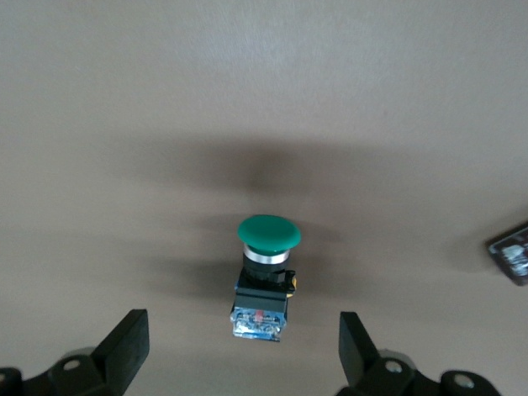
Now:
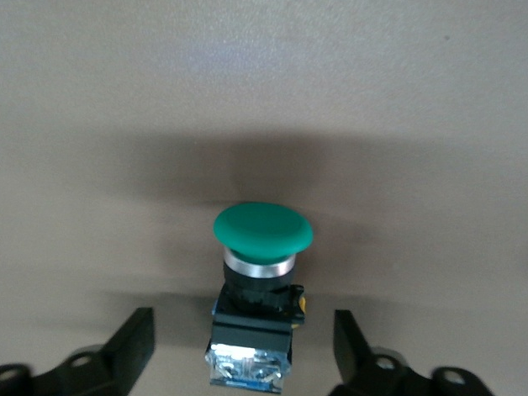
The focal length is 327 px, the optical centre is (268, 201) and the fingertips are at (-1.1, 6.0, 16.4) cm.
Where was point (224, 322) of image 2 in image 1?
[242, 292]
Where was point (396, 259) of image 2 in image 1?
[362, 248]
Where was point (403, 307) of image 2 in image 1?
[363, 279]
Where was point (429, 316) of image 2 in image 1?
[385, 286]
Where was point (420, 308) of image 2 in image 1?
[378, 281]
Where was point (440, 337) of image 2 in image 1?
[390, 300]
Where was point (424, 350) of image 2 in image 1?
[379, 309]
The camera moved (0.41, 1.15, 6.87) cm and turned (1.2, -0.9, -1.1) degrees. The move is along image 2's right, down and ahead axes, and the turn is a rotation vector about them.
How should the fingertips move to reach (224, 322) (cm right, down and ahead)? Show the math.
Same point in image 1: (242, 292)
Lens distortion: small
With the camera's turn undone = (242, 292) rotated by (-1.2, 0.9, 1.1) degrees = (245, 299)
Shift in y = 299 - 322 = -23 px
Pixels from centre = 299 - 201 = 98 px
Depth = (focal length · move down - pixels from centre · move ahead) / shift = (327 · 1.15 - 98 · 6.87) / (-23) = (376.05 - 673.26) / (-23) = -297.21 / (-23) = 12.9 cm
Right of the camera = (x - centre x) · depth / focal length = (224 - 268) · 12.9 / 327 = -1.7 cm
Down from the camera = (y - centre y) · depth / focal length = (322 - 201) · 12.9 / 327 = 4.8 cm
From the fingertips = (right, down, depth) - fingertips = (-1.7, 4.8, 12.9) - (-1.1, 6.0, 16.4) = (-0.6, -1.2, -3.5) cm
Would closing now pinch that exact spot? maybe
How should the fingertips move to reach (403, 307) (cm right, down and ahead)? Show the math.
Same point in image 1: (363, 279)
Lens distortion: small
With the camera's turn undone = (363, 279) rotated by (-1.2, 0.9, 1.1) degrees = (368, 289)
Shift in x = 368 - 403 = -35 px
Pixels from centre = 368 - 268 = 100 px
Depth = (focal length · move right - pixels from centre · move ahead) / shift = (327 · 0.41 - 100 · 6.87) / (-35) = (134.07 - 687) / (-35) = -552.93 / (-35) = 15.8 cm
Right of the camera = (x - centre x) · depth / focal length = (403 - 268) · 15.8 / 327 = 6.5 cm
Down from the camera = (y - centre y) · depth / focal length = (307 - 201) · 15.8 / 327 = 5.1 cm
From the fingertips = (right, down, depth) - fingertips = (6.5, 5.1, 15.8) - (-1.1, 6.0, 16.4) = (7.6, -0.9, -0.6) cm
Would closing now pinch that exact spot? no
